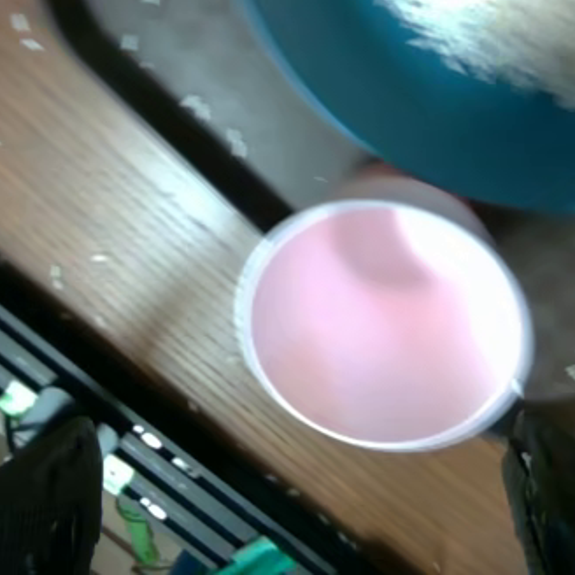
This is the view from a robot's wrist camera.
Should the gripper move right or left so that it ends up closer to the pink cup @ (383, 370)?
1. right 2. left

1.

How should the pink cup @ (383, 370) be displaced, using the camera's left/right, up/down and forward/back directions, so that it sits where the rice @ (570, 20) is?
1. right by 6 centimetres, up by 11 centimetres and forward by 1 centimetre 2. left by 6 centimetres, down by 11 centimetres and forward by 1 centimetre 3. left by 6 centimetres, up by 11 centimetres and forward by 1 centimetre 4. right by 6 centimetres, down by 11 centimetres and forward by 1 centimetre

1.

